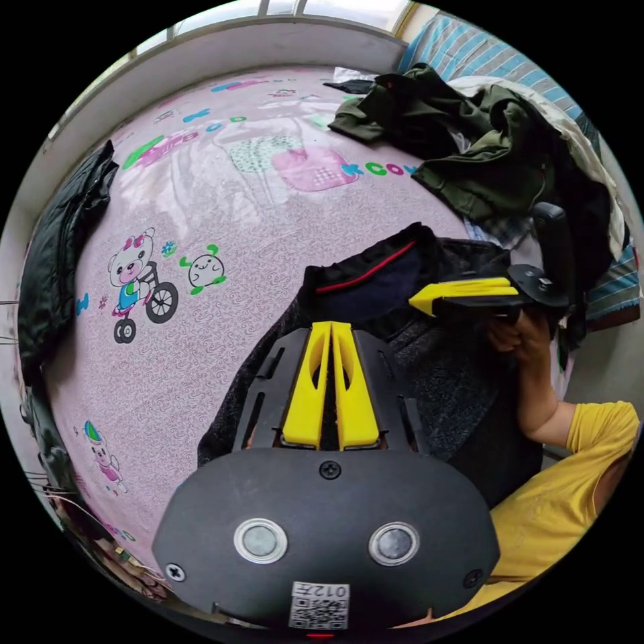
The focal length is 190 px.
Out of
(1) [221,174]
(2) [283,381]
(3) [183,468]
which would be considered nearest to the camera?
(2) [283,381]

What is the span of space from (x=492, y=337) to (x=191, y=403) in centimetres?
36.5

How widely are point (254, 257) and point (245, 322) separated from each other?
70 mm

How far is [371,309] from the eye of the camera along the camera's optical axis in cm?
18.9

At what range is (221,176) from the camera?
0.193m

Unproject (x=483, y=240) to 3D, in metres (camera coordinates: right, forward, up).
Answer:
(0.262, 0.226, 0.143)

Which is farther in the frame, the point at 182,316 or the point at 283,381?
the point at 182,316

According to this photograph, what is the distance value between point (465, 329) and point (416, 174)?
0.271m

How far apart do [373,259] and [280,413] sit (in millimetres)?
188

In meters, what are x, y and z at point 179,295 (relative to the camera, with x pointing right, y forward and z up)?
(-0.161, 0.170, 0.035)

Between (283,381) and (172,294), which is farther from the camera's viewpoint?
(172,294)

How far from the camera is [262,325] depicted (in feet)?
0.592

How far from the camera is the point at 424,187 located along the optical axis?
0.245 m

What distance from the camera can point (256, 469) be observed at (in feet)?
0.150

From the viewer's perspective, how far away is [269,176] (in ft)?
0.668

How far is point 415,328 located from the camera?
0.605ft

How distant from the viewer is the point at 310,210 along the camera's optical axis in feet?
0.672

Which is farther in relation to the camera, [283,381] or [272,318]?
[272,318]

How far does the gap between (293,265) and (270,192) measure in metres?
0.114

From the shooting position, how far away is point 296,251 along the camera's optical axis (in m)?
0.193

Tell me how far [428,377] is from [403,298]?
8.9 centimetres

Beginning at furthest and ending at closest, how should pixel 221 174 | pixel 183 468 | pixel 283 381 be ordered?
pixel 221 174
pixel 183 468
pixel 283 381

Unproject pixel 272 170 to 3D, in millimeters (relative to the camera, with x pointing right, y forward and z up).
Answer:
(-75, 206, 222)
